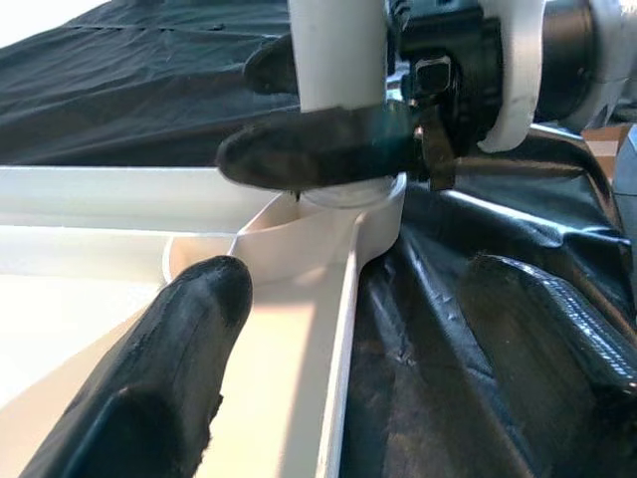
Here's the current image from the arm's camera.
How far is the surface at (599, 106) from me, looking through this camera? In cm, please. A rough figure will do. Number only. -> 15
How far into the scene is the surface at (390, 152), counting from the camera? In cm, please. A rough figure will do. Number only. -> 15
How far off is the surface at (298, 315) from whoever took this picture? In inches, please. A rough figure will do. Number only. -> 7
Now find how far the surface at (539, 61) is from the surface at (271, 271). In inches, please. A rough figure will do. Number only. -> 5
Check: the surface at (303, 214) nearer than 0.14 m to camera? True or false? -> False.
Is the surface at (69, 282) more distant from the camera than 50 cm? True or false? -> False.
